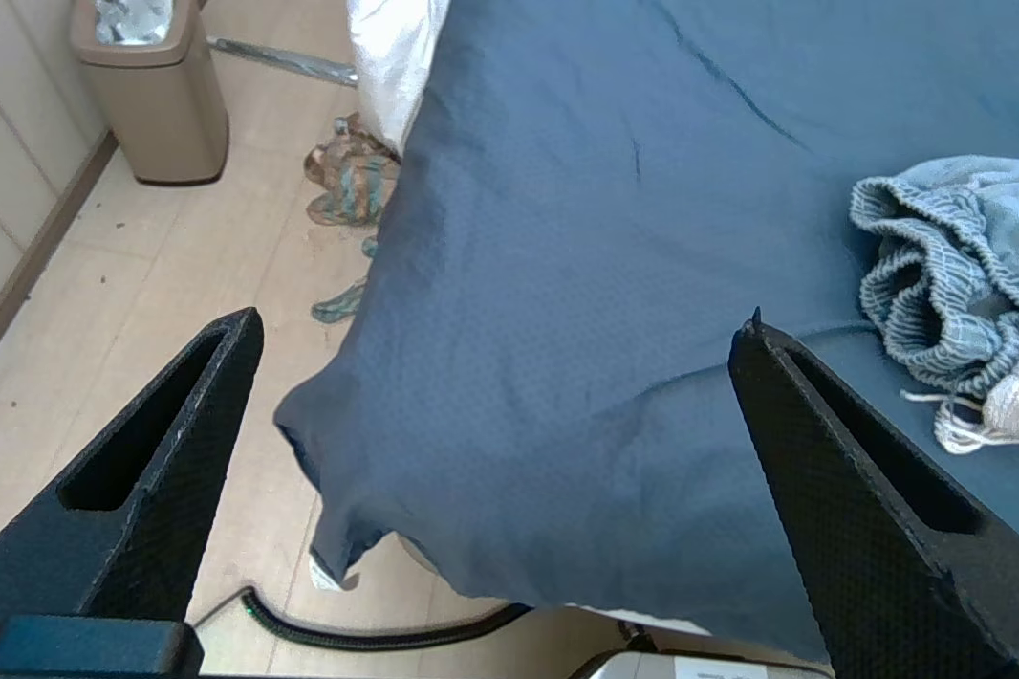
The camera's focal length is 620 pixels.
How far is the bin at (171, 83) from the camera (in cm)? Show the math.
Physical span ≈ 19.9 cm
Edges: (99, 102), (214, 72)
Span in the image = √((214 - 99)² + (102 - 72)²) = 119 px
Distance from the camera = focal length · physical span / span in the image = 620 · 19.9 / 119 = 103.7 cm
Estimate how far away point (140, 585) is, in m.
0.079
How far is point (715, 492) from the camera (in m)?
0.378
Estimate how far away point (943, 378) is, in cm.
39.8
